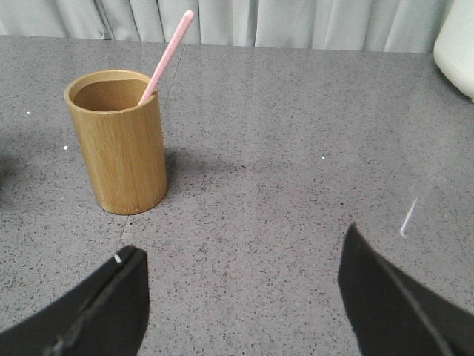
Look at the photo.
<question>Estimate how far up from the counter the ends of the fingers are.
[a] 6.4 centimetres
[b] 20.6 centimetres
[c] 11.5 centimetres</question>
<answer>b</answer>
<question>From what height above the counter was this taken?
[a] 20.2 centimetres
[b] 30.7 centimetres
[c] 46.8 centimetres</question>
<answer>b</answer>
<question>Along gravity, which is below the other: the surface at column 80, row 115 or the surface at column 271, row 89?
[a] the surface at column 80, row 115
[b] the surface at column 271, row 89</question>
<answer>b</answer>
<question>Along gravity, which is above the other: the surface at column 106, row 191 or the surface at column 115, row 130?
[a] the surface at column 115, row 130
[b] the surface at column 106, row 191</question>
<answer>a</answer>
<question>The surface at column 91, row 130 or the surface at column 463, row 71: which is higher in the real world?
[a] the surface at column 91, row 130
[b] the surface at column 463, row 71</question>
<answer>a</answer>
